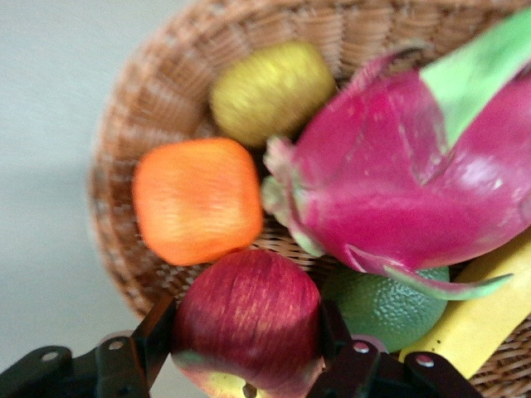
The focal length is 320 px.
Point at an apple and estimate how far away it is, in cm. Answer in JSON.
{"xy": [246, 331], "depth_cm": 12.3}
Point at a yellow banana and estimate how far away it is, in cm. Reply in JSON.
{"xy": [470, 329], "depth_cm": 18.8}
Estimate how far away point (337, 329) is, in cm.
12.6
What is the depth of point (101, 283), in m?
0.264
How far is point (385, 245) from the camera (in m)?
0.140
